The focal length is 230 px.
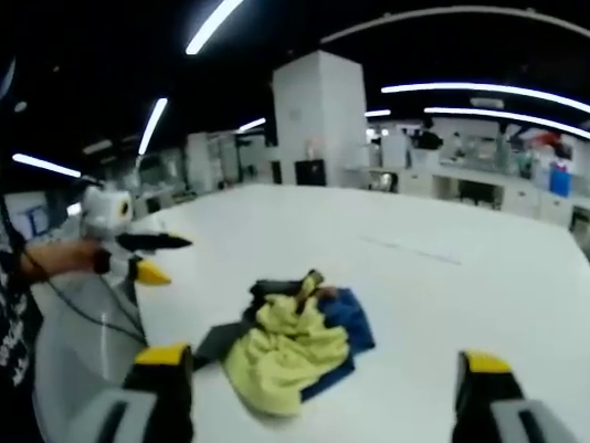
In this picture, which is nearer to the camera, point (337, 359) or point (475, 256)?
point (337, 359)

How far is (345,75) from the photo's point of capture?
2.929 meters

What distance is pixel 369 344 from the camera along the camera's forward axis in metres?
0.267

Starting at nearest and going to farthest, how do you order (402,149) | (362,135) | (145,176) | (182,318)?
(182,318), (402,149), (362,135), (145,176)

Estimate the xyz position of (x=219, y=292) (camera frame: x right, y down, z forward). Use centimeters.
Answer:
(-16.1, 14.5, 45.4)

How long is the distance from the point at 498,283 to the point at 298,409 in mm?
412

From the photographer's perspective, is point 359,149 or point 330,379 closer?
point 330,379

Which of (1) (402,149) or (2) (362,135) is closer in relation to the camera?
(1) (402,149)

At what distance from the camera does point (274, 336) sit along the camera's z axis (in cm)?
28.6

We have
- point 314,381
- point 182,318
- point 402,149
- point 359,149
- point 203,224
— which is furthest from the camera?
point 359,149

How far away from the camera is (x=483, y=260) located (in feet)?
1.267

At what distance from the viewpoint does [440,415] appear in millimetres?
140

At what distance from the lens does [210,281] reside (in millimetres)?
504

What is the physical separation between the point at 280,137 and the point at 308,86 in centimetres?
90.8

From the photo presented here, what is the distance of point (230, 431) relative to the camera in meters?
0.169

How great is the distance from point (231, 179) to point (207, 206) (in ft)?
13.888

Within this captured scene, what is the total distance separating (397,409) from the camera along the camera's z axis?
16.7 cm

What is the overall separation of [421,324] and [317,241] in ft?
1.254

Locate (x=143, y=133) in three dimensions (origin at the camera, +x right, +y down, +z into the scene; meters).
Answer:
(-3.812, -2.259, 4.584)

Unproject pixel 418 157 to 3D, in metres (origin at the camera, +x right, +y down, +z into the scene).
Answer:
(1.317, -0.729, 2.211)

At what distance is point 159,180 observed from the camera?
4900 mm

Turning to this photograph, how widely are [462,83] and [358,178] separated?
10.799ft

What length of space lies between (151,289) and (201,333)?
261 millimetres
